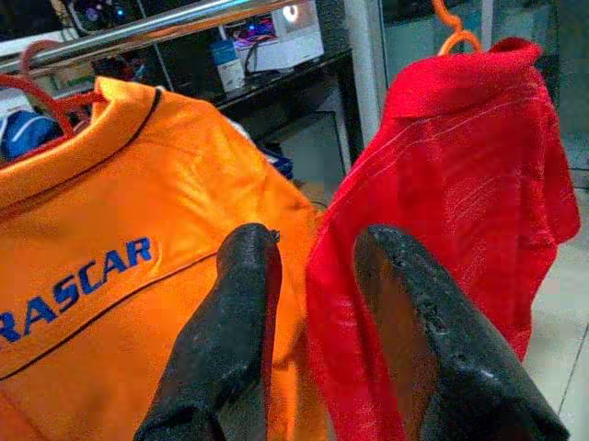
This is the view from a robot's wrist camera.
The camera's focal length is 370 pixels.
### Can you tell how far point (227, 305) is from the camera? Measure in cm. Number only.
6.6

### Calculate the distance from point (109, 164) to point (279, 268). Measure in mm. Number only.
252

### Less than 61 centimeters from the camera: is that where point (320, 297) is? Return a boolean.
true

